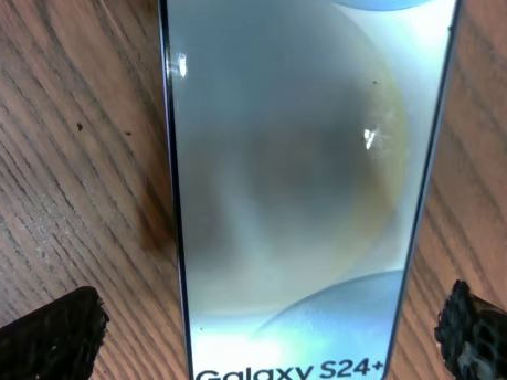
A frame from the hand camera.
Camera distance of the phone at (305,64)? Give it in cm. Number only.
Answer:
9.1
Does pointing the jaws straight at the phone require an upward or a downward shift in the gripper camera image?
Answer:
up
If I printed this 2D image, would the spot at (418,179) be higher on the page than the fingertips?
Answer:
yes
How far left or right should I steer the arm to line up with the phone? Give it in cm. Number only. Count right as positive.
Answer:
0.8
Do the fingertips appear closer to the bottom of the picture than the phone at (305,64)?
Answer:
yes
